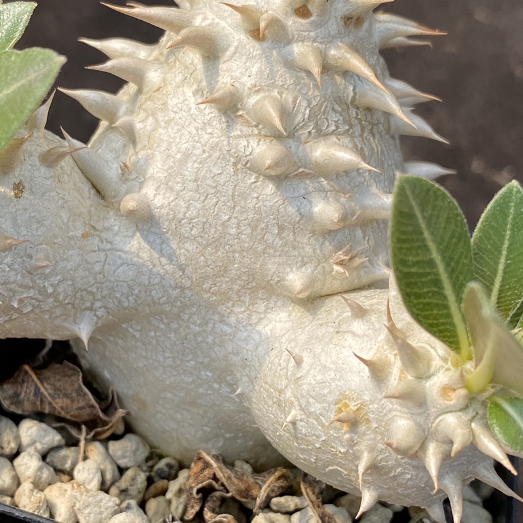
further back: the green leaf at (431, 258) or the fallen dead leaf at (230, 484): fallen dead leaf
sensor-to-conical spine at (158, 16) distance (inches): 8.2
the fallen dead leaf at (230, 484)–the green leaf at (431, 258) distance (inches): 2.9
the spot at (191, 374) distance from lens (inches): 9.0
